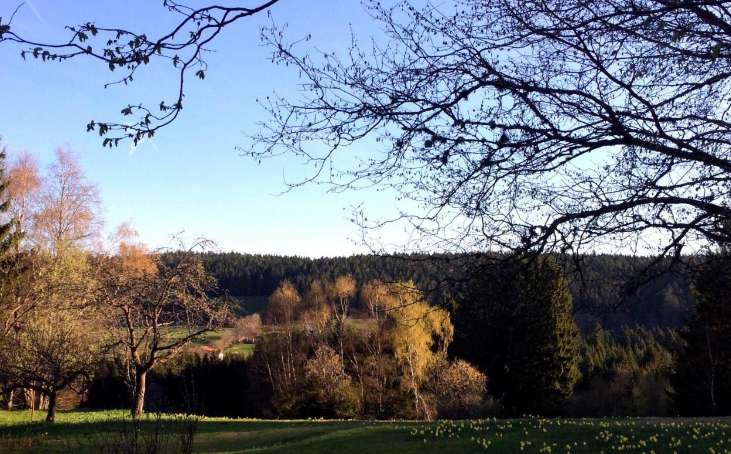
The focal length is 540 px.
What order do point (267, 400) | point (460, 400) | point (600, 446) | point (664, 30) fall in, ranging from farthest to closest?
point (267, 400)
point (460, 400)
point (600, 446)
point (664, 30)

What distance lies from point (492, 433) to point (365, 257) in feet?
28.7

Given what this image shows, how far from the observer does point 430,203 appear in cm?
428

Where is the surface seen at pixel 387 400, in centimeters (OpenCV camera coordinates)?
(129, 1003, 3106)

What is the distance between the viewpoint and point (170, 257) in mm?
18173

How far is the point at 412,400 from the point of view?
99.4 feet

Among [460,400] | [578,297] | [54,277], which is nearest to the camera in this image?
[578,297]

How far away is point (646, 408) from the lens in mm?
38416

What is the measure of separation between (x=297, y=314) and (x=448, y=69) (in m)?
40.1

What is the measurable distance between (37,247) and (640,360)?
46869mm

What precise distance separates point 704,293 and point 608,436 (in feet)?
18.7

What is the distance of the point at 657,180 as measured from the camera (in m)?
4.36

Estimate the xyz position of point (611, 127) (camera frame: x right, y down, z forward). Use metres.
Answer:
(1.87, -0.76, 4.09)

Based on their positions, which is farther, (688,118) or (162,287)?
(162,287)

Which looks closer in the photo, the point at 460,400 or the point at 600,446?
the point at 600,446

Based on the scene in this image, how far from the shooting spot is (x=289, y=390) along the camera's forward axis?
106 ft

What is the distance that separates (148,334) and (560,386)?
23.8 m

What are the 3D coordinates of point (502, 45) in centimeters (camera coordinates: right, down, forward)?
(110, -146, 431)

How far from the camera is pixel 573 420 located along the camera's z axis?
44.9 feet

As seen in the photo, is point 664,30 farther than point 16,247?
No

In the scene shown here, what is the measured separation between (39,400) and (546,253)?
34.2 meters

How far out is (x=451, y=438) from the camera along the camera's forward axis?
1181 cm

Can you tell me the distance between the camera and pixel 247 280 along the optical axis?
64.1 m
